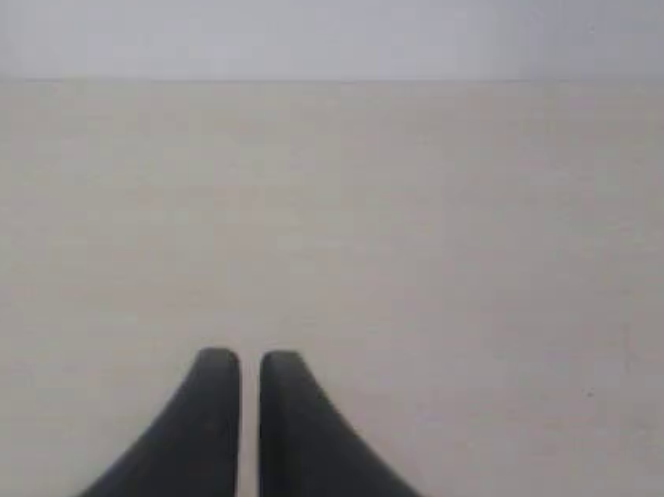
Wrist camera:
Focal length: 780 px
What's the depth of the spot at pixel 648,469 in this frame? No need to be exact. Roughly 0.34 meters from the viewpoint.
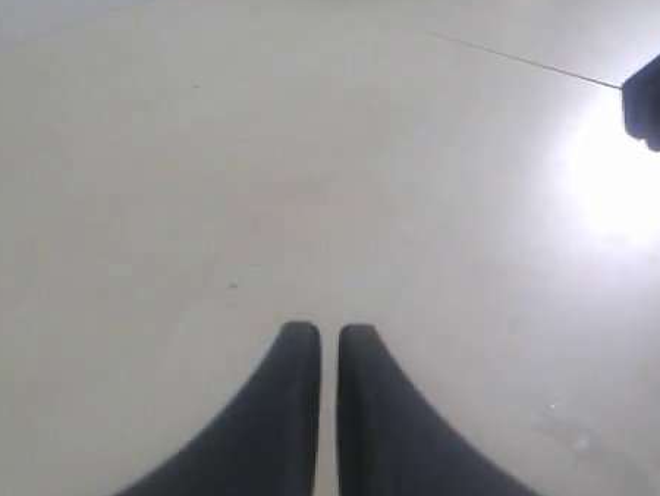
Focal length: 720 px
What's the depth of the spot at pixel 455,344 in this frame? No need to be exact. Roughly 0.40 meters from the viewpoint.
